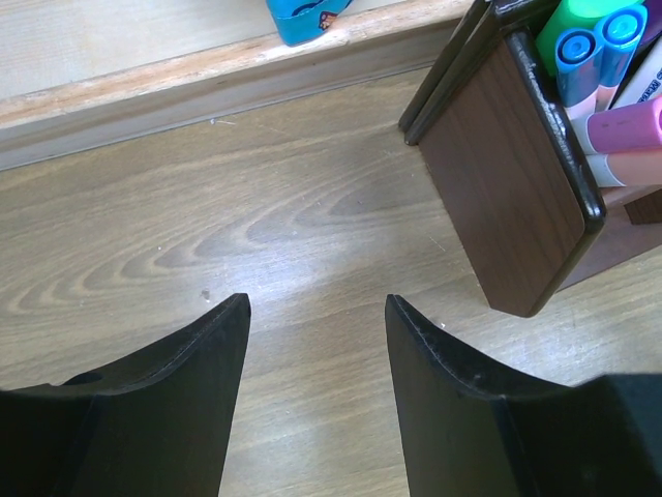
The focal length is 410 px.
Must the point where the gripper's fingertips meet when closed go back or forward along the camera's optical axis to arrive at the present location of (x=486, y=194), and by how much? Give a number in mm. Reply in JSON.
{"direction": "forward", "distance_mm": 50}

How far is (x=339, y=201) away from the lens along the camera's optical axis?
26.9 cm

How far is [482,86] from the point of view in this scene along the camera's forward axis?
16.1 cm

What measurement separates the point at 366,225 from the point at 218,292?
107 mm

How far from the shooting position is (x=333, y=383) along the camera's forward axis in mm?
262

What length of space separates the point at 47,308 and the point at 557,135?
0.30 m

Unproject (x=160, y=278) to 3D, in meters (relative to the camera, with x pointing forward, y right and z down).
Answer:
(0.267, -0.114, 0.016)

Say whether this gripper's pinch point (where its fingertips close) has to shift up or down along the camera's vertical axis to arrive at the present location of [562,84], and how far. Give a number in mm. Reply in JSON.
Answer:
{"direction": "up", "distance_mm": 71}

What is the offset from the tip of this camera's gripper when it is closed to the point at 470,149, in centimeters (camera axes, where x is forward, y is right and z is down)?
(4.7, 7.3, -6.9)

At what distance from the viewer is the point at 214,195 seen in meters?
0.27

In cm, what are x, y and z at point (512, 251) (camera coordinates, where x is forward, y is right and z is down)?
(19.7, 8.7, -0.1)

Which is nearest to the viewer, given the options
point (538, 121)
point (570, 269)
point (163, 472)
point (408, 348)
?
point (163, 472)

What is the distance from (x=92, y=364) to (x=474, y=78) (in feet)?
0.91

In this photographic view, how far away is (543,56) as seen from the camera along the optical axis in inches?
5.24

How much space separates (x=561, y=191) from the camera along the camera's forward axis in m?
0.14

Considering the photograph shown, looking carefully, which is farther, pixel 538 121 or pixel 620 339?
pixel 620 339

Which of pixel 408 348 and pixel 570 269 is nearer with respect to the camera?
pixel 408 348

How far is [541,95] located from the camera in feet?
0.44

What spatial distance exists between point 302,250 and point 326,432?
0.12 meters

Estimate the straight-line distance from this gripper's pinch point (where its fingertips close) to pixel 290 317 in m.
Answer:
0.12

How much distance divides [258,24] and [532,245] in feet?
0.74

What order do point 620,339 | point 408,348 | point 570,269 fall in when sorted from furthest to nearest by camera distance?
point 620,339 > point 570,269 > point 408,348

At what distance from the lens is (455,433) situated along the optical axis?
0.07m

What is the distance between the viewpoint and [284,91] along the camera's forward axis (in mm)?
260

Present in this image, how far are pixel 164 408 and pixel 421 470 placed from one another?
2.28 inches

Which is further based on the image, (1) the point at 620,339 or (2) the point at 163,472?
(1) the point at 620,339

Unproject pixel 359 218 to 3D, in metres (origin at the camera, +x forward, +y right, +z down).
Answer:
(0.268, 0.017, -0.023)
